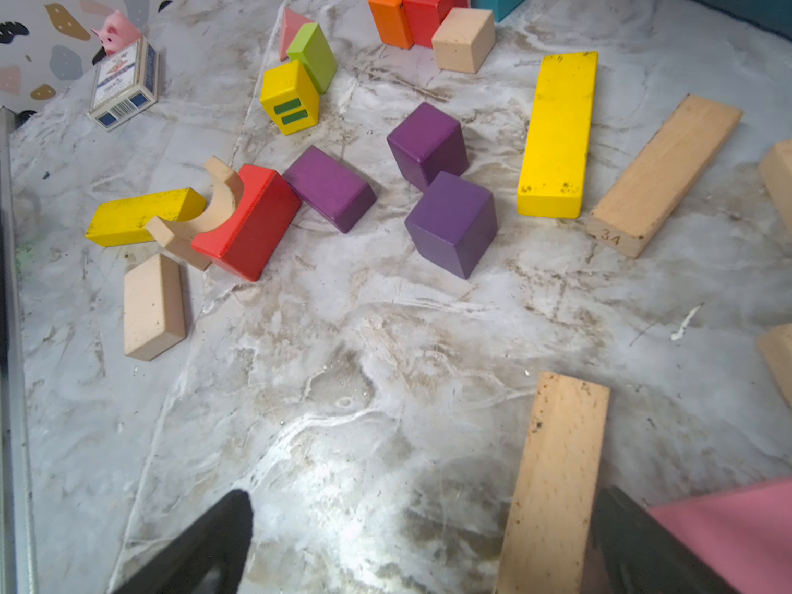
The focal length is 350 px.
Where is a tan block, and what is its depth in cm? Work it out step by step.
Location: (465, 36)
Edges: (432, 37), (494, 43)
Apparent size = √((494 - 432)² + (43 - 37)²) = 62 px
True size ≈ 4.0 cm
Depth = focal length · true size / apparent size = 350 · 4.0 / 62 = 22.6 cm
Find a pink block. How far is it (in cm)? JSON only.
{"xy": [774, 536], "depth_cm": 10.0}
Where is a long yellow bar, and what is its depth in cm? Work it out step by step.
Location: (552, 179)
Edges: (529, 130), (588, 137)
Apparent size = √((588 - 529)² + (137 - 130)²) = 59 px
True size ≈ 2.9 cm
Depth = focal length · true size / apparent size = 350 · 2.9 / 59 = 17.2 cm
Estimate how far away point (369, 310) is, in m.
0.183
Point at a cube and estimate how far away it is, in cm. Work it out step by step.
Location: (451, 223)
Edges: (419, 201), (489, 244)
Apparent size = √((489 - 419)² + (244 - 201)²) = 82 px
True size ≈ 3.8 cm
Depth = focal length · true size / apparent size = 350 · 3.8 / 82 = 16.2 cm
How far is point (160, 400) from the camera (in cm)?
19.9
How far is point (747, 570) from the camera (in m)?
0.098
